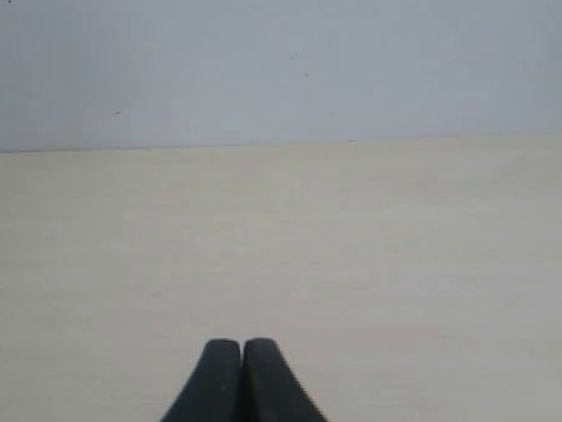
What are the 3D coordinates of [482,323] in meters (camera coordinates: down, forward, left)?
(0.077, 0.427, -0.136)

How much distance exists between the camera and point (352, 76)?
650mm

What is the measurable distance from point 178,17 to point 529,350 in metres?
0.429

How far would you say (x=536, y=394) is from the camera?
373mm

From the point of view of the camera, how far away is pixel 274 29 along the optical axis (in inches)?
24.24

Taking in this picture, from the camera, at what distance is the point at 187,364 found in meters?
0.385

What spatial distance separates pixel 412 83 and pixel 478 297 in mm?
289

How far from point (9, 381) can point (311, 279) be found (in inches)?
8.70

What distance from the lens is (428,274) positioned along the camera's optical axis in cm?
47.5

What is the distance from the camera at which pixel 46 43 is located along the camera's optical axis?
0.602 meters

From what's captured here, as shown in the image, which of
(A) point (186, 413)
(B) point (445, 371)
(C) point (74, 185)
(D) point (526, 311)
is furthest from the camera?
(C) point (74, 185)

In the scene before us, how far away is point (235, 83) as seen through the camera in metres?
0.642

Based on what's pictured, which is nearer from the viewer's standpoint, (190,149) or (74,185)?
(74,185)

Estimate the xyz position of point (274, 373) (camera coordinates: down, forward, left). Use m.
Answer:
(0.027, 0.100, 0.001)

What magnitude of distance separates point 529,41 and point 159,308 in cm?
47.0

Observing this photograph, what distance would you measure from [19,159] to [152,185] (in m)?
0.169

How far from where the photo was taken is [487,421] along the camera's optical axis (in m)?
0.354

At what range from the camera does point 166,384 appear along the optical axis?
14.56 inches

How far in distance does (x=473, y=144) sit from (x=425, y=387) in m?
0.381

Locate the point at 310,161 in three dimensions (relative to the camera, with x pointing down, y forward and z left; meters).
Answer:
(-0.052, 0.647, -0.030)

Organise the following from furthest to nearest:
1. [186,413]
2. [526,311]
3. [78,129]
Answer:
[78,129] > [526,311] > [186,413]

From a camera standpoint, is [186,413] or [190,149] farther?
[190,149]
